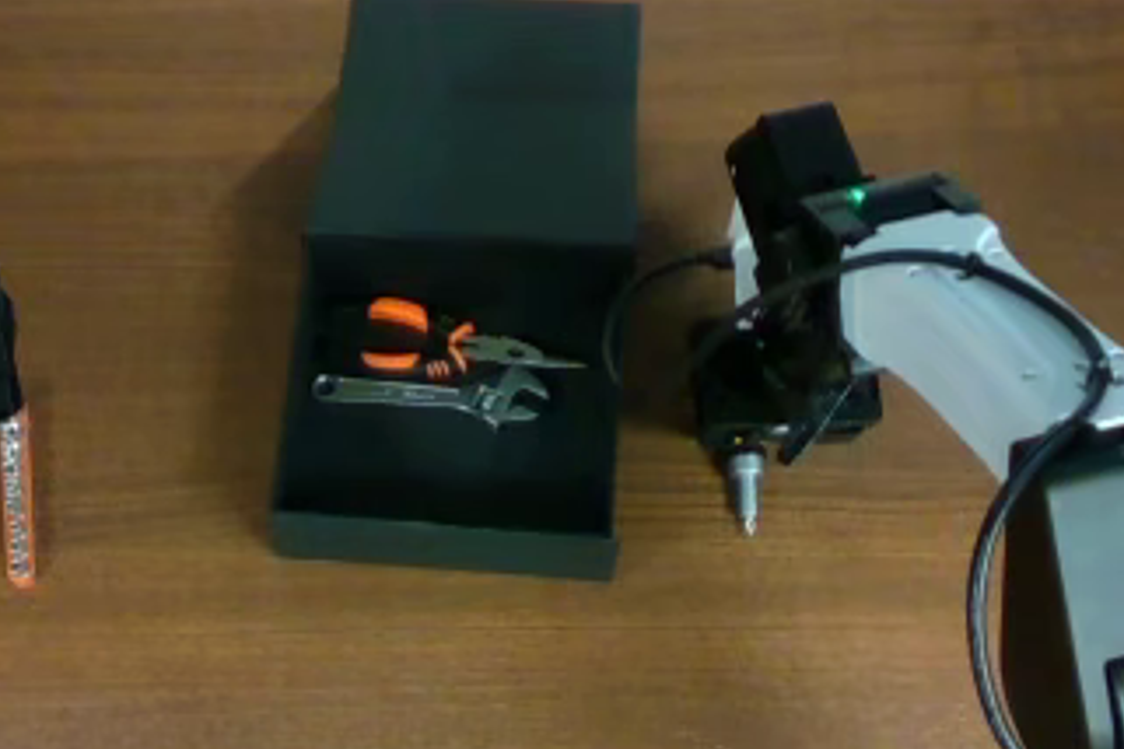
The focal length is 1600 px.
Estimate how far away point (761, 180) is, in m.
0.809
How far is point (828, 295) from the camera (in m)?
0.724
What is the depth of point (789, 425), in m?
0.872
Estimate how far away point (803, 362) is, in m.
0.809
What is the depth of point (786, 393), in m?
0.846
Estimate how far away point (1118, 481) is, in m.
0.519
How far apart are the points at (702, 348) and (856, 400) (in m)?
0.090
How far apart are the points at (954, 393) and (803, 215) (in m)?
0.136
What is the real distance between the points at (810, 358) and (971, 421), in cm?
18.3
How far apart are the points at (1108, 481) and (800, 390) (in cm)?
32.3
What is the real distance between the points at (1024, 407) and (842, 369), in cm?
24.0
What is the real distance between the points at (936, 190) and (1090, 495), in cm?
23.3
